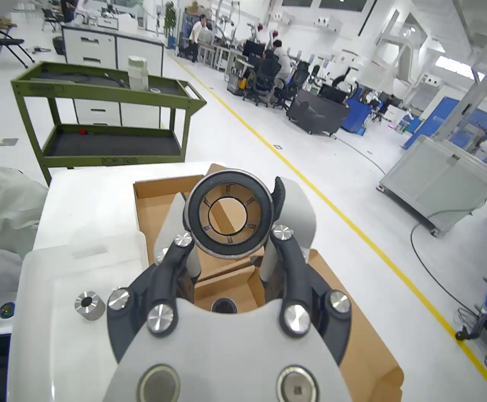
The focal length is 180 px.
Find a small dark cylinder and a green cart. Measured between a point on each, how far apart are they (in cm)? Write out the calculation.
Small dark cylinder: pixel (224, 306), depth ≈ 34.1 cm
Green cart: pixel (116, 144), depth ≈ 103.7 cm
Gap across the image ≈ 83.8 cm
Depth gap = 103.7 - 34.1 = 69.6 cm
Distance = sqrt(gap across the image^2 + depth gap^2) = sqrt(83.8^2 + 69.6^2) = 108.9 cm
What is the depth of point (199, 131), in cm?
229.6
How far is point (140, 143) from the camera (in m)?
1.10
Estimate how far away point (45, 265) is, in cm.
32.1
